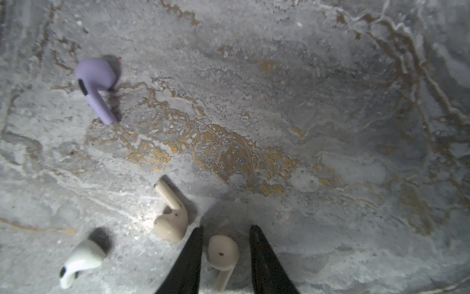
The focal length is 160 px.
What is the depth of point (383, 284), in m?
0.097
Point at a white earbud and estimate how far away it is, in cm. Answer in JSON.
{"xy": [81, 256], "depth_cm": 8.7}
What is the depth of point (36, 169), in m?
0.097
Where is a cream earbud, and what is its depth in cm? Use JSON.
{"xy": [223, 250], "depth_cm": 9.1}
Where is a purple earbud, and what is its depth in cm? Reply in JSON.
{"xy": [95, 76], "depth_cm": 8.4}
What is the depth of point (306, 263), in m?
0.097
